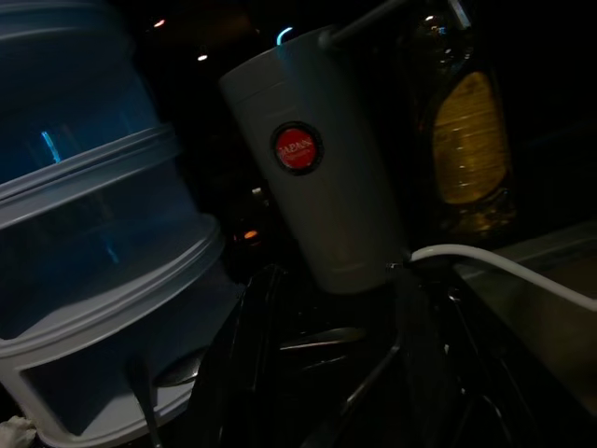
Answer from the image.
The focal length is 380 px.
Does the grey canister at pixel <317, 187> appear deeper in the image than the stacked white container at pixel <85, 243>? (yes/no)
no
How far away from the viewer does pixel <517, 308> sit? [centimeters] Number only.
34.7
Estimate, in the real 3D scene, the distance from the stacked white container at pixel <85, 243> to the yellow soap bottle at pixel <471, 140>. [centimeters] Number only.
43.2
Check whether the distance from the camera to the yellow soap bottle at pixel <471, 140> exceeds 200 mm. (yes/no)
yes
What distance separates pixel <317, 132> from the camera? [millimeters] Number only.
327
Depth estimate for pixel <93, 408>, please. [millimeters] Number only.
322
